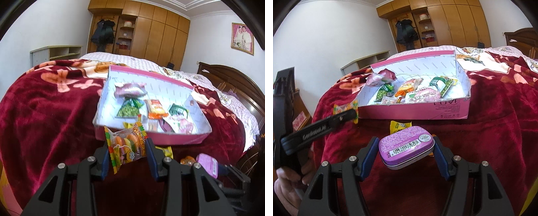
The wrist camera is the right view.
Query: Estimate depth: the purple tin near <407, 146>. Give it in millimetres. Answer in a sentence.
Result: From the lens, the purple tin near <407, 146> is about 95 millimetres away.
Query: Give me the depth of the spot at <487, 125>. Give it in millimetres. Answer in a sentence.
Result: The spot at <487, 125> lies at roughly 136 millimetres from the camera.
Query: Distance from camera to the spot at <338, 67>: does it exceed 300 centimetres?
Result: No.
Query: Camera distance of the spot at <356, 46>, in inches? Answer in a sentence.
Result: The spot at <356, 46> is at a depth of 62.2 inches.
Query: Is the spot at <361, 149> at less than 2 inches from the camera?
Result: No.
